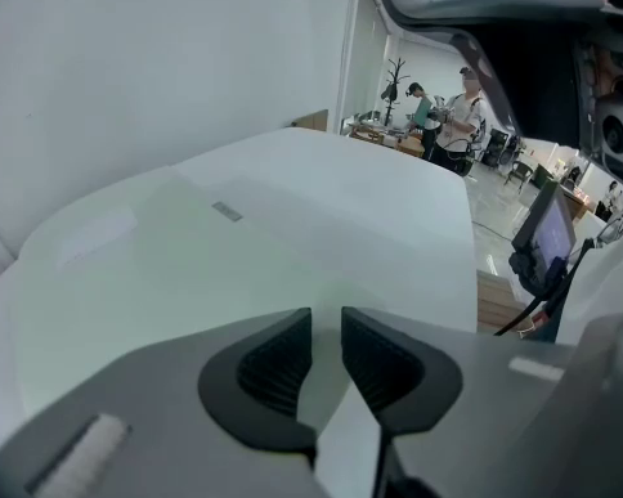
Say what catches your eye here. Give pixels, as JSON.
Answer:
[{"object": "folder", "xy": [165, 261]}]

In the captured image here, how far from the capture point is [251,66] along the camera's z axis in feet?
1.572

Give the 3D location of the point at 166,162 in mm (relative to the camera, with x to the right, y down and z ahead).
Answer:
(-390, -211, 417)

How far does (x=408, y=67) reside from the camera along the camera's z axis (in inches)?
107.16

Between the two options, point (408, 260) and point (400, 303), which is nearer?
point (400, 303)

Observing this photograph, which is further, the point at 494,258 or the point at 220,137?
the point at 494,258

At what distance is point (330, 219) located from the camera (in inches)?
10.58

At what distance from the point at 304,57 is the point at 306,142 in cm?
66.3

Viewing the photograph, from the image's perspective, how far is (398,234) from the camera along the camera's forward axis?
0.253 m

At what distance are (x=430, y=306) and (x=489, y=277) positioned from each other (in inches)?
70.10

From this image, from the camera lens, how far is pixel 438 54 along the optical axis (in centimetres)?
221.1

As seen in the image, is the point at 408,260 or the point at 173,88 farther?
the point at 173,88

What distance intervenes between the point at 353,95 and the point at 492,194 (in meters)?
2.871

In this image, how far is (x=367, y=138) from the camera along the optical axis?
1.882 metres

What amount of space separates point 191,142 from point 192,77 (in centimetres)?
18.0

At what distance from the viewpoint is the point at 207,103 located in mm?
432

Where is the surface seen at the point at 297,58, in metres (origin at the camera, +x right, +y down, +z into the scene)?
(-0.085, -0.890, 0.646)

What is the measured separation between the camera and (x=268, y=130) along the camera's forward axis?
72.2cm
